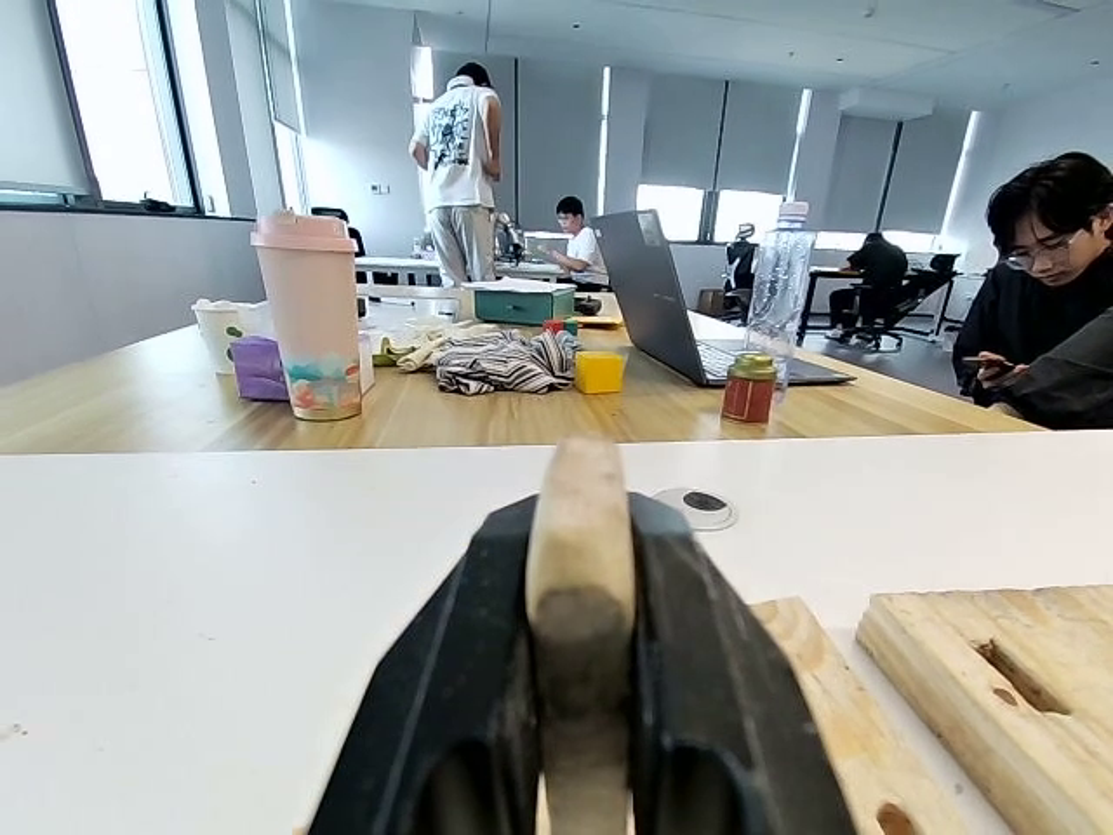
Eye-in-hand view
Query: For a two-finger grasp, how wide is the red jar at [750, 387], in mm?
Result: Width-wise, the red jar at [750, 387] comes in at 42 millimeters.
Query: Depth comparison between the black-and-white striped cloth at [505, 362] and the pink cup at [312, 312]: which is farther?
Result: Given the black-and-white striped cloth at [505, 362] and the pink cup at [312, 312], the farther one from the lens is the black-and-white striped cloth.
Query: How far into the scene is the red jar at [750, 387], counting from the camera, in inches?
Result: The red jar at [750, 387] is at a depth of 18.1 inches.
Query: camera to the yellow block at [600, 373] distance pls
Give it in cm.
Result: The yellow block at [600, 373] sits 53.4 centimeters from the camera.
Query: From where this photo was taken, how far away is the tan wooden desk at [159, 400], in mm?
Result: Looking through the camera, the tan wooden desk at [159, 400] is about 445 millimeters away.
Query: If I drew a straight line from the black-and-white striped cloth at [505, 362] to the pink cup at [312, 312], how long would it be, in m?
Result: The real-world distance between the black-and-white striped cloth at [505, 362] and the pink cup at [312, 312] is approximately 0.204 meters.
